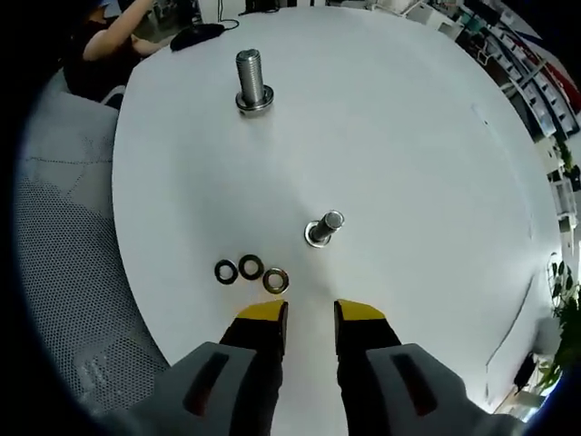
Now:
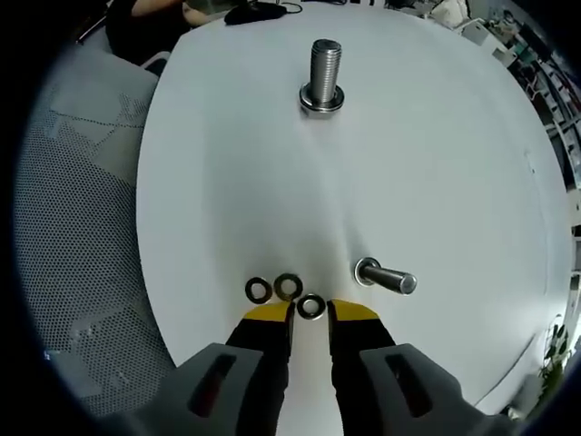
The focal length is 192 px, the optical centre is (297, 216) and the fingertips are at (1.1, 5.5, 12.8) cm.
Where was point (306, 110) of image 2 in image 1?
[243, 111]
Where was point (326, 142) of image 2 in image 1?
[266, 134]
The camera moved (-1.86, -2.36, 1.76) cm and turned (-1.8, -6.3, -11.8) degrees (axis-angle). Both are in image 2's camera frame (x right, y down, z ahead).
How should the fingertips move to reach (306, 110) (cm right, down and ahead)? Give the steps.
Same point in image 1: (243, 111)
Lens distortion: too large to triangulate
Estimated depth ≈ 13.9 cm
Right of the camera ≈ 0.7 cm
Down from the camera ≈ -8.6 cm
Offset = (right, down, depth) - fingertips = (0.7, -8.6, 13.9) - (1.1, 5.5, 12.8) = (-0.4, -14.1, 1.1) cm
Is that point where the fingertips would close? no
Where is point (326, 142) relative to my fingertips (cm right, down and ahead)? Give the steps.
Same point in image 1: (266, 134)
Lens distortion: too large to triangulate
Estimated depth ≈ 14.5 cm
Right of the camera ≈ 2.3 cm
Down from the camera ≈ -6.0 cm
Offset = (right, down, depth) - fingertips = (2.3, -6.0, 14.5) - (1.1, 5.5, 12.8) = (1.2, -11.5, 1.7) cm
Is that point where the fingertips would close? no
